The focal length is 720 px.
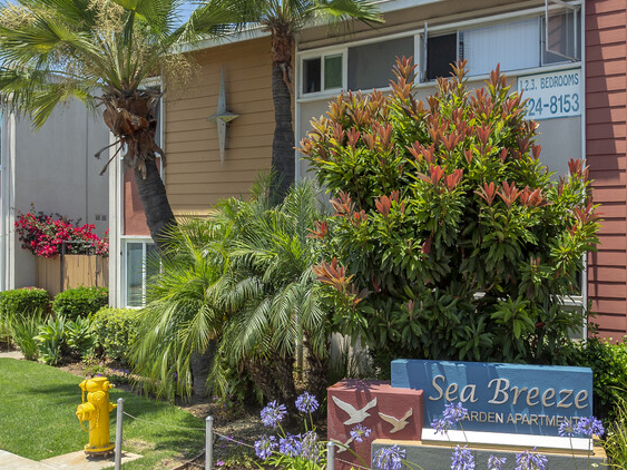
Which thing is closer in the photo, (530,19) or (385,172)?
(385,172)

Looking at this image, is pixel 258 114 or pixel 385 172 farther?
pixel 258 114

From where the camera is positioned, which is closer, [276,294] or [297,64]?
[276,294]

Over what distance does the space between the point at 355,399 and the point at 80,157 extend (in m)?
14.7

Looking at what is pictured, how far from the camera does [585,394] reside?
654 cm

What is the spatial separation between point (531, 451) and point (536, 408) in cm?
47

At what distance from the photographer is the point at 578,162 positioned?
731cm

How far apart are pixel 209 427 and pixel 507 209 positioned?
11.1ft

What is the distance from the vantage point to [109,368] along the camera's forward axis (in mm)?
13315

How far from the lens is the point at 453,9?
1053 centimetres

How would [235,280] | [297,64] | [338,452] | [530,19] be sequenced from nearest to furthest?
1. [338,452]
2. [235,280]
3. [530,19]
4. [297,64]

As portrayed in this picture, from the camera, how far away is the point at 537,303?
7.30 metres

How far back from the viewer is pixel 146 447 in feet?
27.7

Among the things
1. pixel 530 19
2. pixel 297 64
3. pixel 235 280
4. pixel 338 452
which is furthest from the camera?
pixel 297 64

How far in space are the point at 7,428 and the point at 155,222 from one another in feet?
11.7

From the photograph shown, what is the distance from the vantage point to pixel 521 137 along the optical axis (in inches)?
289

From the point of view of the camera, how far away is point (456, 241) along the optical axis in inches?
286

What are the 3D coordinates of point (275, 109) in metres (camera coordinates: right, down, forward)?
(-0.58, -1.91, 10.85)

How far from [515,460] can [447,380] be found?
3.11 feet

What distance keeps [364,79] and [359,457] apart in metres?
6.72

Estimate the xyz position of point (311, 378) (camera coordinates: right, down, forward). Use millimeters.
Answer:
(-27, 1734, 8784)

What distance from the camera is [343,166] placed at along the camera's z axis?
295 inches

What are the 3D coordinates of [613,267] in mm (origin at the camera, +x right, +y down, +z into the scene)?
(3823, 413, 9189)
